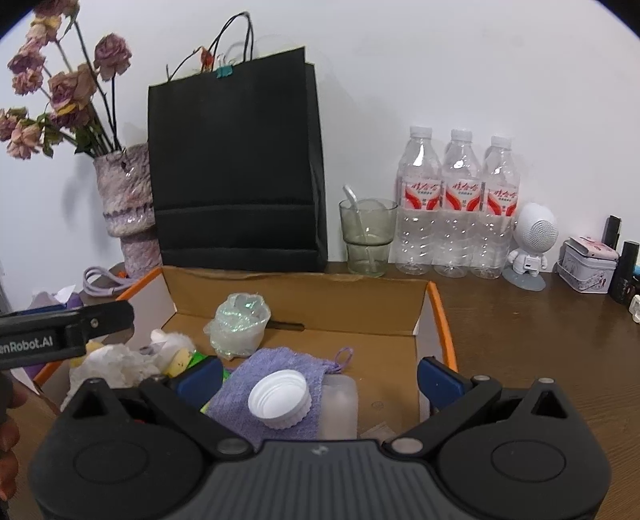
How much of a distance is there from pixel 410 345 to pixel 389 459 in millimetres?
259

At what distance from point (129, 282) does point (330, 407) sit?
436 millimetres

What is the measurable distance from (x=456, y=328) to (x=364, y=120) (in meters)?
0.32

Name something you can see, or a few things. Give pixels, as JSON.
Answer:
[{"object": "purple cloth", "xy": [276, 372]}]

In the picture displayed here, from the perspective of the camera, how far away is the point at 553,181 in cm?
36.4

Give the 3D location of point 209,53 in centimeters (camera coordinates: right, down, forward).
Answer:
(-16.2, -34.0, 30.8)

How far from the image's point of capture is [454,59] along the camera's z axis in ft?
1.01

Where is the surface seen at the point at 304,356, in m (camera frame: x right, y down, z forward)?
(-0.014, 0.058, 0.252)

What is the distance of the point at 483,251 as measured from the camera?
1.342 feet

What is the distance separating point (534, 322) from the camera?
0.32 metres

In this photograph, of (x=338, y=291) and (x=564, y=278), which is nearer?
(x=338, y=291)

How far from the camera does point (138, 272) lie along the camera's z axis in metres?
0.46

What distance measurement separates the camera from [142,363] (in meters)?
0.18

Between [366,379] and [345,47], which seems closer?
[366,379]

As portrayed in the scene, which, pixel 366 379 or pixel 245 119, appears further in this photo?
pixel 245 119

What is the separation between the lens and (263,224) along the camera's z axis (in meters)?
0.38

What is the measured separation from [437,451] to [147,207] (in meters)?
0.50

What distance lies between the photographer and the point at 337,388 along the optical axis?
0.20 m
